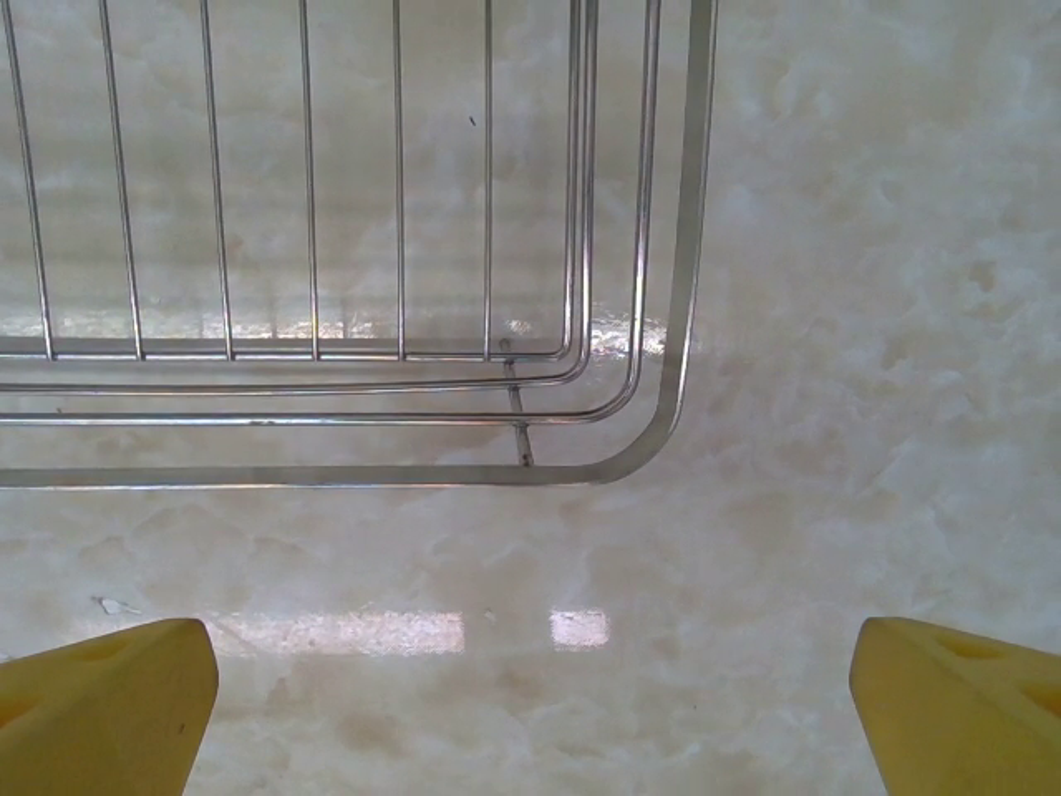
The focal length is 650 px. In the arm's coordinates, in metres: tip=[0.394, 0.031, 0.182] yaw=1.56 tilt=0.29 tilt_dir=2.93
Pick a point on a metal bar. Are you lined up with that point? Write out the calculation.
Metal bar: at (42, 286)
Spot straight below the gripper: (504, 423)
Gap right in the image: about -0.170 m
Gap up in the image: about 0.055 m
Image right, in the arm's axes = (cos(yaw), sin(yaw)) = (cos(1.56), sin(1.56)) = (0.011, 1.000)
Image up, in the arm's axes = (-sin(yaw), cos(yaw)) = (-1.000, 0.011)
Move = gap right * image right + gap up * image up = -0.170 * (0.011, 1.000) + 0.055 * (-1.000, 0.011) = (-0.057, -0.169) m
New position = tip + move = (0.394, 0.031) + (-0.057, -0.169) = (0.337, -0.138) m
Length of the move = sqrt((-0.057)^2 + (-0.169)^2) = 0.178 m
Lined up (within 0.02 m)? 0.178 >= 0.02, so no
